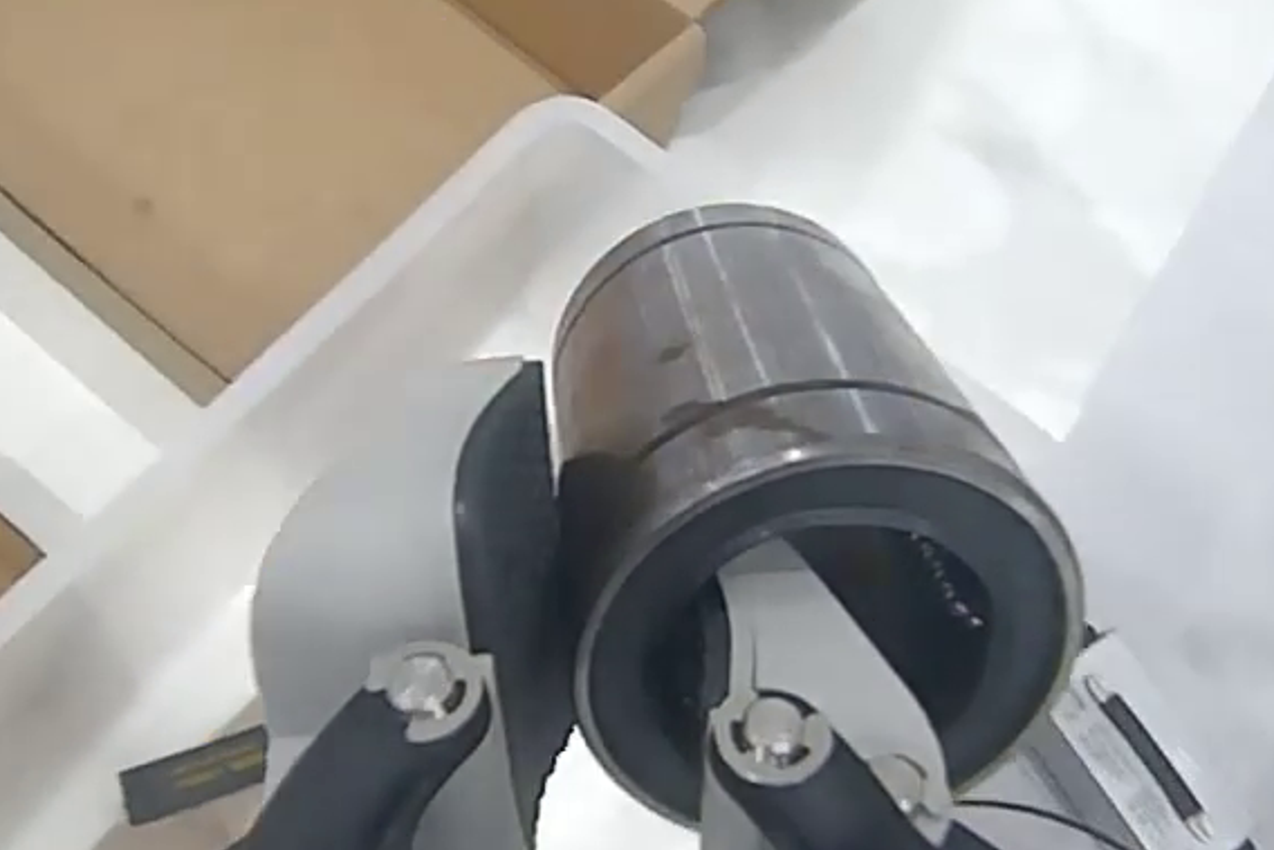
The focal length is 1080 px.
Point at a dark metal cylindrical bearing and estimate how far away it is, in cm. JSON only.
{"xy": [736, 377], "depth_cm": 12.2}
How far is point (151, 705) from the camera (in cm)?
31.5
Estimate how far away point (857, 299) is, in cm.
13.9
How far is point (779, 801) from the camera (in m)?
0.09
